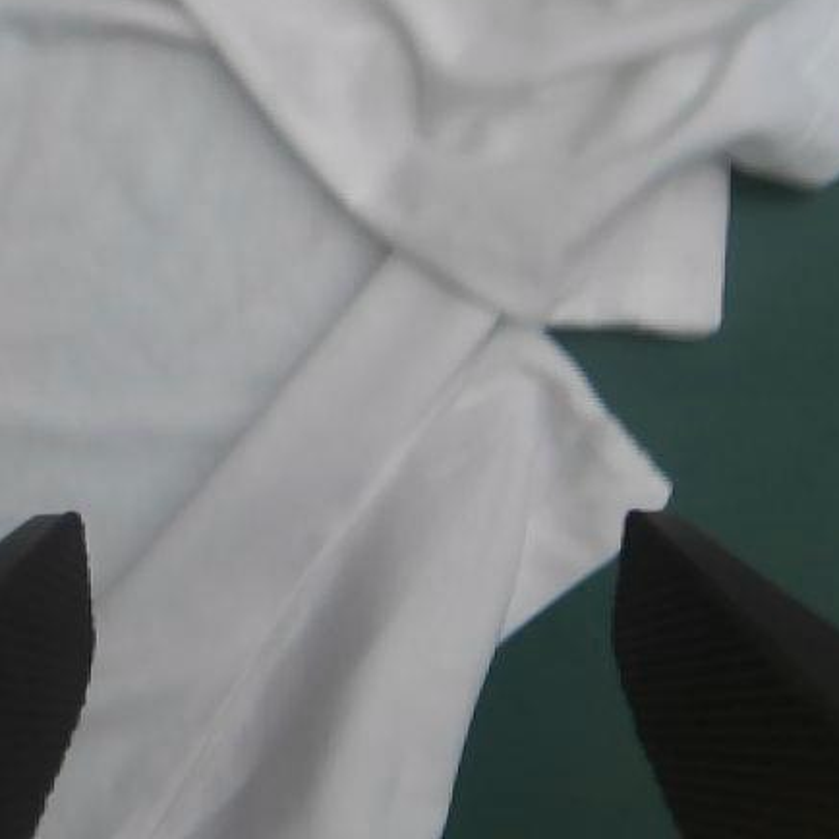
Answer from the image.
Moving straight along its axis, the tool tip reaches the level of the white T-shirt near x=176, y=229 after 208 mm.
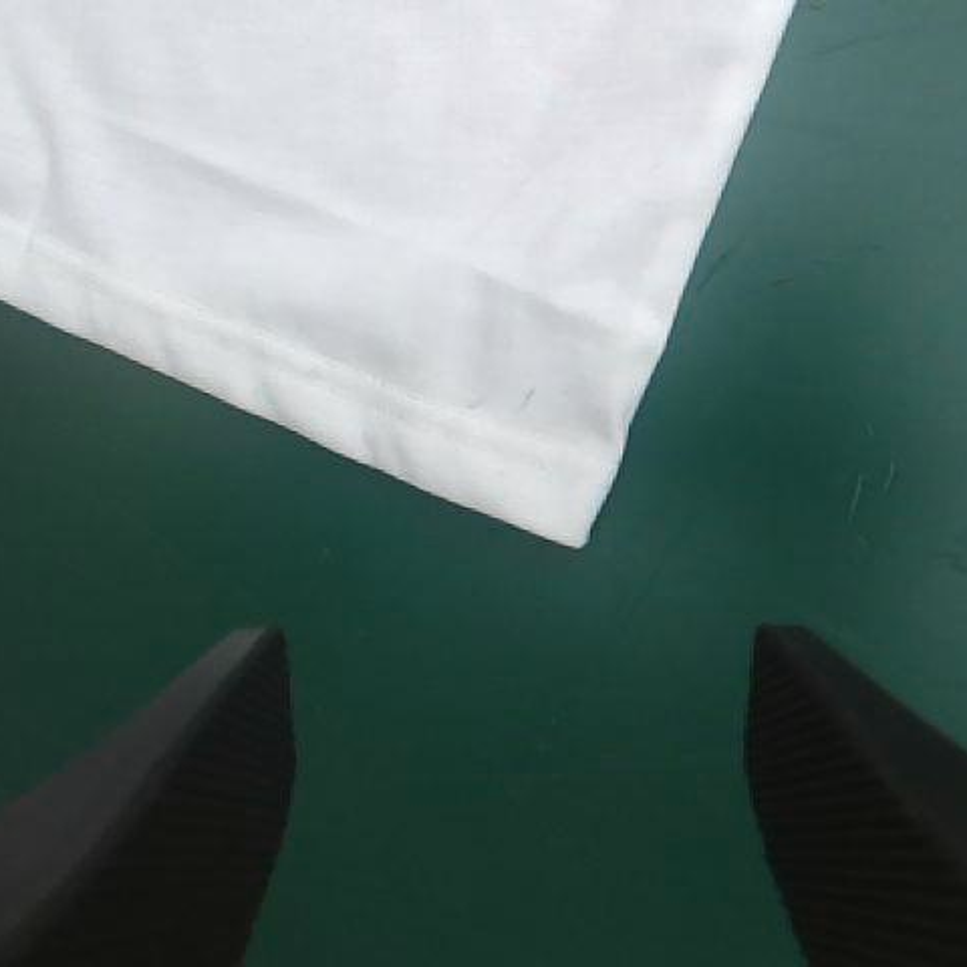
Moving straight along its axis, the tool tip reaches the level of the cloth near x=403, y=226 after 133 mm.
